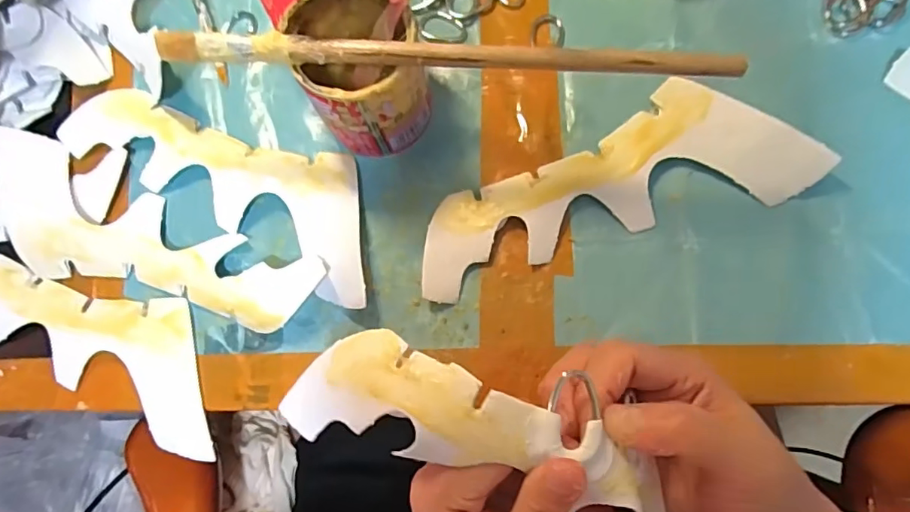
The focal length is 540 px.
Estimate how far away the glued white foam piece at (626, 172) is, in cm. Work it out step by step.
Endpoints: (422, 280), (838, 156)
True span ≈ 24.3 cm
Span in the image = √((838 - 422)² + (280 - 156)²) = 434 px
Depth = focal length × true span / span in the image = 540 × 24.3 / 434 = 30.2 cm
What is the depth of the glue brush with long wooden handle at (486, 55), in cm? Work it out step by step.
Endpoints: (154, 44), (744, 59)
True span ≈ 26.6 cm
Span in the image = √((744 - 154)² + (59 - 44)²) = 590 px
Depth = focal length × true span / span in the image = 540 × 26.6 / 590 = 24.3 cm
